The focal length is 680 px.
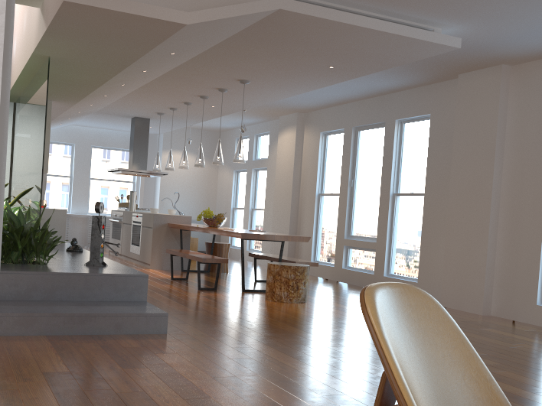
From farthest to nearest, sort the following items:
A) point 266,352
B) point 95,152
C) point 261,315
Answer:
point 95,152 > point 261,315 > point 266,352

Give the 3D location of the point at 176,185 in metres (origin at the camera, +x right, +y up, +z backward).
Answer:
(-2.05, 0.38, -14.77)

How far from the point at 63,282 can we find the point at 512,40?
4.56 meters

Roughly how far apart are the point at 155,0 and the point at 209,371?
279 centimetres

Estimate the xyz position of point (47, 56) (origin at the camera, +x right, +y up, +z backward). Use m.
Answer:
(-2.11, 1.38, -6.47)

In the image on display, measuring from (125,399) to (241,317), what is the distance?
111 inches

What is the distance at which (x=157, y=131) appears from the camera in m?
14.2

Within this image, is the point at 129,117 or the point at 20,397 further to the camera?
the point at 129,117

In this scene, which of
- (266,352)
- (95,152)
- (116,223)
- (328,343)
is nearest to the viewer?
(266,352)

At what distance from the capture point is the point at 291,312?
6498 mm

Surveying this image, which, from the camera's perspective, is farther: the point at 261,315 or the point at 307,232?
the point at 307,232

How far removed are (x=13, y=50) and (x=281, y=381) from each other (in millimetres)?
6501

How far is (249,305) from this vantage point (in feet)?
22.3

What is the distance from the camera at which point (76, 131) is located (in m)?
14.4

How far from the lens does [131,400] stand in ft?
10.3

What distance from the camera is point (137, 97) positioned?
10.1 m

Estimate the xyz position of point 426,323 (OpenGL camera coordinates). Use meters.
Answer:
(0.45, -0.35, -1.97)

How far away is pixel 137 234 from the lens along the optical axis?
1091 cm

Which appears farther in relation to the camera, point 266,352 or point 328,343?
point 328,343

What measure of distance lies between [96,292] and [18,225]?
1.01 meters

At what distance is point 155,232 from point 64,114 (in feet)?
8.10

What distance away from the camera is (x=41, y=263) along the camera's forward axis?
5781 mm

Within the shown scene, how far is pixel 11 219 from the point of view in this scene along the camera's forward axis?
570 centimetres
